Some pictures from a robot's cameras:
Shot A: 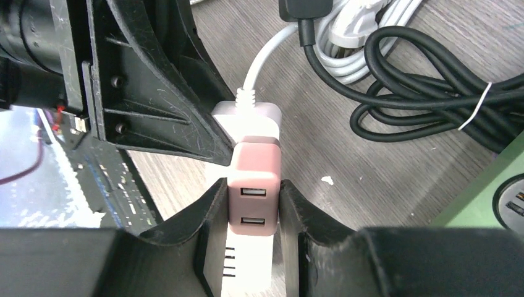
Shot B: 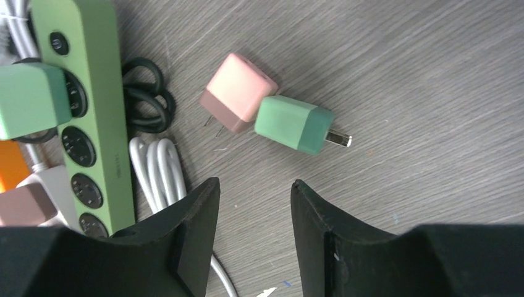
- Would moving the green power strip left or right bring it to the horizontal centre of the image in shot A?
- left
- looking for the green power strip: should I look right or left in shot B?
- left
